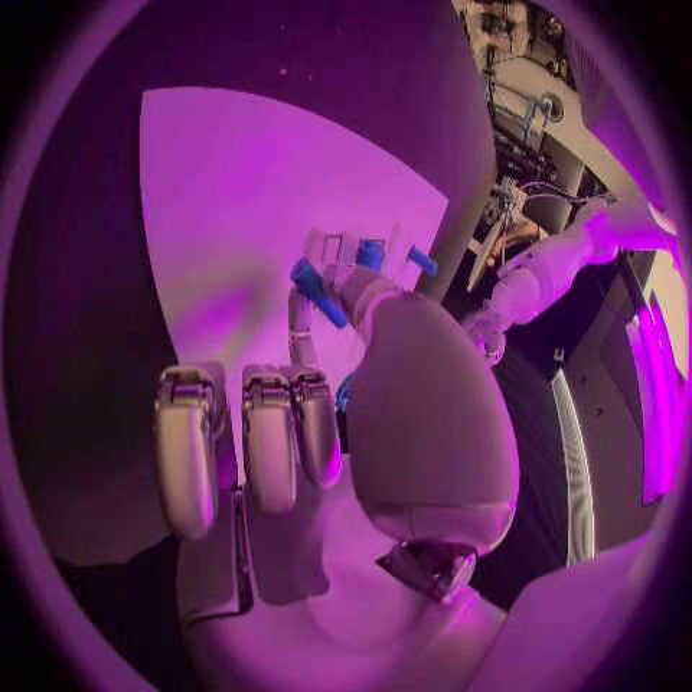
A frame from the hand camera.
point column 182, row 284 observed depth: 0.088 meters
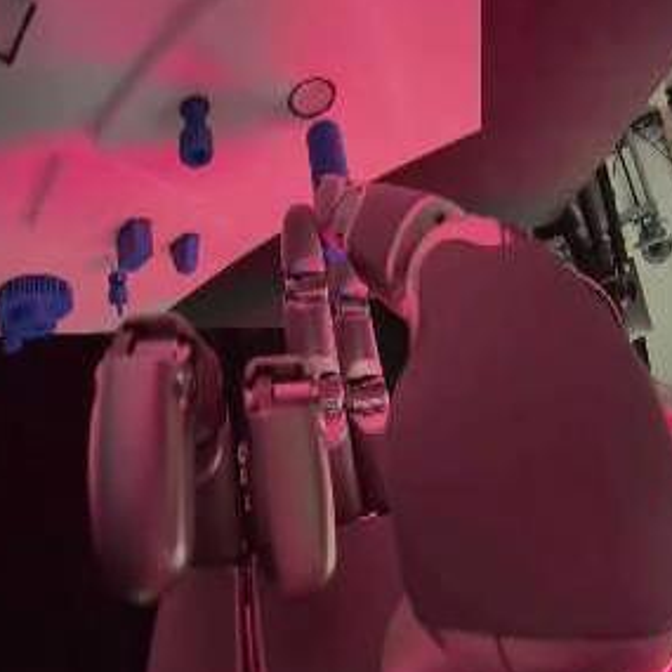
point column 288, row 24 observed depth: 0.096 meters
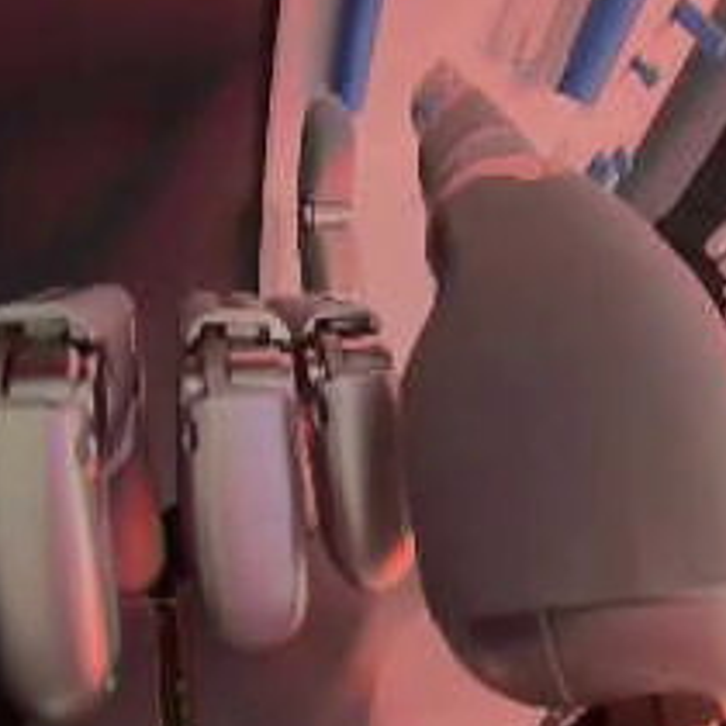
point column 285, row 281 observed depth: 0.226 meters
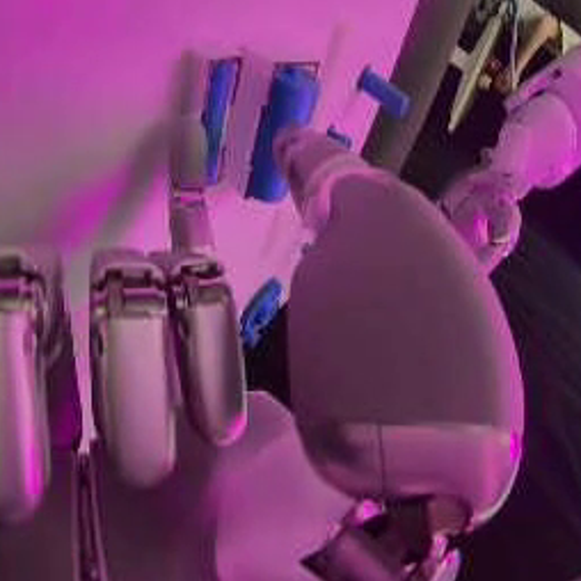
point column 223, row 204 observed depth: 0.188 meters
